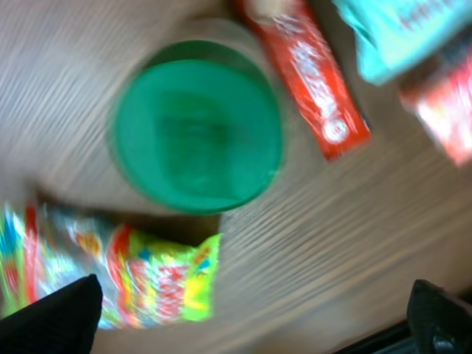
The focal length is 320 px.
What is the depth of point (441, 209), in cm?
25.7
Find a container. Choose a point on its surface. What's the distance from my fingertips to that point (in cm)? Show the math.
Where the fingertips would meet: pixel (254, 293), depth ≈ 9.5 cm
Container: pixel (221, 101), depth ≈ 18.6 cm
Ahead = object depth − fingertip depth = 18.6 − 9.5 = 9.1 cm
Right of the fingertips ≈ -1.9 cm
Down from the fingertips ≈ -7.8 cm
Distance = √(ahead² + right² + down²) = √(9.1² + (-1.9)² + (-7.8)²) = 12.1 cm
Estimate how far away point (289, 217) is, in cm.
25.6
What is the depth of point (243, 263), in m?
0.29
